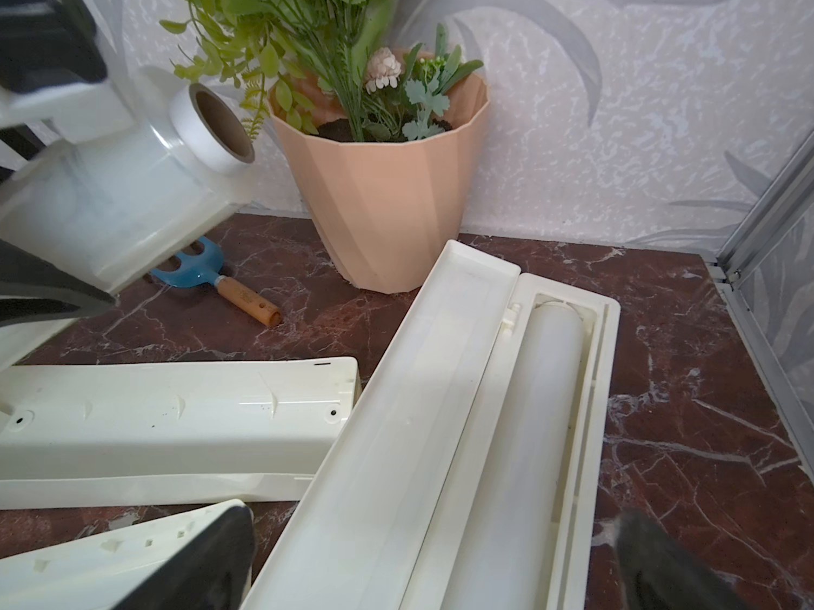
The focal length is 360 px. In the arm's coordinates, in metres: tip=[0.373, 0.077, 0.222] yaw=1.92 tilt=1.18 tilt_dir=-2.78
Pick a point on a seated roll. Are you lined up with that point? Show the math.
Seated roll: pixel (535, 437)
Spot straight below the gripper: (434, 592)
Offset right in the picture: about 0.073 m
Offset up in the picture: about 0.089 m
Picture right, in the arm's axes = (cos(yaw), sin(yaw)) = (cos(1.92), sin(1.92)) = (-0.342, 0.940)
Picture up, in the arm's axes = (-sin(yaw), cos(yaw)) = (-0.940, -0.342)
Move = offset right * picture right + offset up * picture up = 0.073 * (-0.342, 0.940) + 0.089 * (-0.940, -0.342) = (-0.109, 0.038) m
Goal = tip + move = (0.373, 0.077) + (-0.109, 0.038) = (0.264, 0.115) m
Length of the move = sqrt((-0.109)^2 + 0.038^2) = 0.115 m
Lined up (within 0.02 m)? 0.115 >= 0.02, so no
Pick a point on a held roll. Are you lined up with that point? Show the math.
Held roll: pixel (107, 195)
Spot straight below the gripper: (434, 592)
Offset right in the picture: about -0.151 m
Offset up in the picture: about 0.122 m
Picture right, in the arm's axes = (cos(yaw), sin(yaw)) = (cos(1.92), sin(1.92)) = (-0.342, 0.940)
Picture up, in the arm's axes = (-sin(yaw), cos(yaw)) = (-0.940, -0.342)
Move = offset right * picture right + offset up * picture up = -0.151 * (-0.342, 0.940) + 0.122 * (-0.940, -0.342) = (-0.063, -0.184) m
Goal = tip + move = (0.373, 0.077) + (-0.063, -0.184) = (0.310, -0.107) m
Length of the move = sqrt((-0.063)^2 + (-0.184)^2) = 0.194 m
Lined up (within 0.02 m)? 0.194 >= 0.02, so no
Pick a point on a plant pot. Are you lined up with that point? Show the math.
Plant pot: pixel (388, 201)
Spot straight below the gripper: (434, 592)
Offset right in the picture: about -0.041 m
Offset up in the picture: about 0.248 m
Picture right, in the arm's axes = (cos(yaw), sin(yaw)) = (cos(1.92), sin(1.92)) = (-0.342, 0.940)
Picture up, in the arm's axes = (-sin(yaw), cos(yaw)) = (-0.940, -0.342)
Move = offset right * picture right + offset up * picture up = -0.041 * (-0.342, 0.940) + 0.248 * (-0.940, -0.342) = (-0.219, -0.123) m
Goal = tip + move = (0.373, 0.077) + (-0.219, -0.123) = (0.154, -0.046) m
Length of the move = sqrt((-0.219)^2 + (-0.123)^2) = 0.251 m
Lined up (within 0.02 m)? 0.251 >= 0.02, so no
